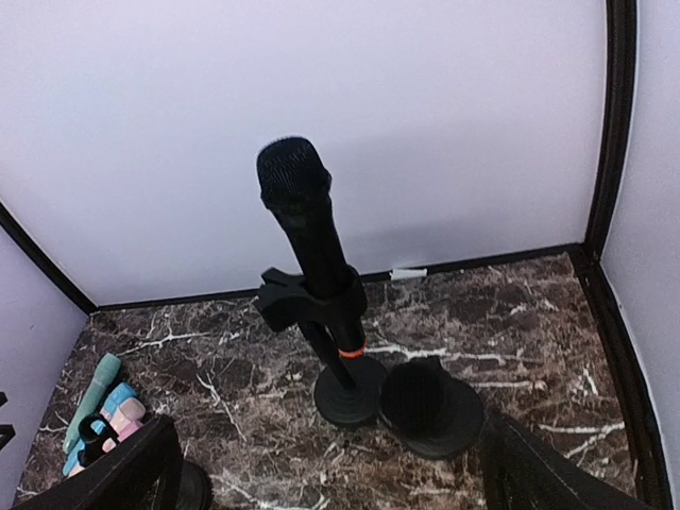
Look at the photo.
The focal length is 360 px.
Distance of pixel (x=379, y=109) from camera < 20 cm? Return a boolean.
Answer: false
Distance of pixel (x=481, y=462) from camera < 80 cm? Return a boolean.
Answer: true
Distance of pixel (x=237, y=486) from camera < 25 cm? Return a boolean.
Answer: false
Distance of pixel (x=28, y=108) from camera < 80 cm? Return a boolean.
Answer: true
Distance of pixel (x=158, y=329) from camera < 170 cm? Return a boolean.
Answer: true
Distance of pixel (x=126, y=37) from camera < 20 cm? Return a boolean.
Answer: false
